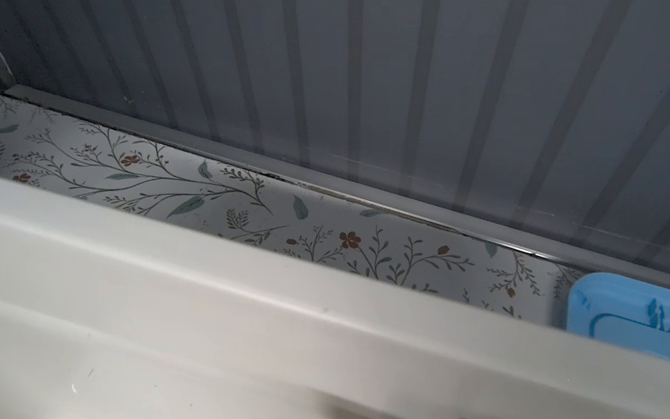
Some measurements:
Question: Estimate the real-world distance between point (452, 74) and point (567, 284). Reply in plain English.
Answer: The distance is about 18.0cm.

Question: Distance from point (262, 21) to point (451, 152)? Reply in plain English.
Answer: Best guess: 19.2cm.

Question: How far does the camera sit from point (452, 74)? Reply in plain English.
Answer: Somewhere near 28.4cm.

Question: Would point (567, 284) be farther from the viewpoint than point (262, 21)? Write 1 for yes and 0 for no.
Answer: 0

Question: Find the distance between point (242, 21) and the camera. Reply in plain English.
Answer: 33.5cm from the camera.

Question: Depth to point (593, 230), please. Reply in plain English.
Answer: Depth: 31.1cm.

